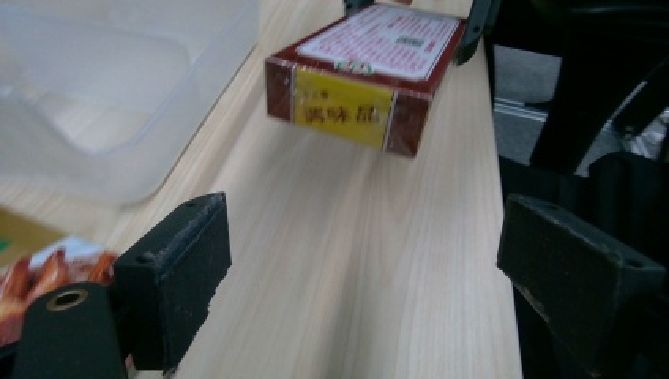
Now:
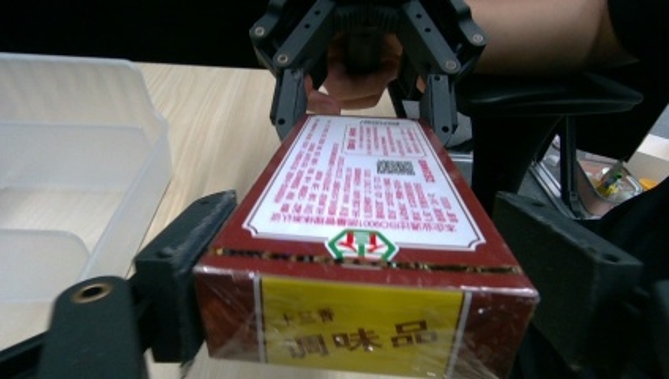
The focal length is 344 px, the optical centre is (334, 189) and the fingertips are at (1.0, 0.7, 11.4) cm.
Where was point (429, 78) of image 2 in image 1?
out of view
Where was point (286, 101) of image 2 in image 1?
out of view
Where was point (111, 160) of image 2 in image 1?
[209, 14]
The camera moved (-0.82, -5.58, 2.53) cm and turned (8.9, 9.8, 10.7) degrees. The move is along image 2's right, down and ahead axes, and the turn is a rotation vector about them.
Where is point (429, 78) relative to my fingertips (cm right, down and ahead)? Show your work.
Same point in image 1: out of view, so can't triangulate
Estimated depth: about 15.5 cm
Right of the camera = (x - centre x) * depth / focal length = (429 - 334) * 15.5 / 344 = 4.3 cm
Down from the camera = (y - centre y) * depth / focal length = (78 - 189) * 15.5 / 344 = -5.0 cm
From the fingertips = (right, down, depth) - fingertips = (4.3, -5.0, 15.5) - (1.0, 0.7, 11.4) = (3.3, -5.7, 4.1) cm
Would the fingertips close on that exact spot? no
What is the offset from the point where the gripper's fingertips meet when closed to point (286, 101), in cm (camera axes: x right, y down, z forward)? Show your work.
Same point in image 1: out of view, so can't triangulate
Estimated depth: about 15.3 cm
Right of the camera = (x - centre x) * depth / focal length = (286 - 334) * 15.3 / 344 = -2.1 cm
Down from the camera = (y - centre y) * depth / focal length = (101 - 189) * 15.3 / 344 = -3.9 cm
From the fingertips = (right, down, depth) - fingertips = (-2.1, -3.9, 15.3) - (1.0, 0.7, 11.4) = (-3.1, -4.6, 3.9) cm
Would the fingertips close on that exact spot? no
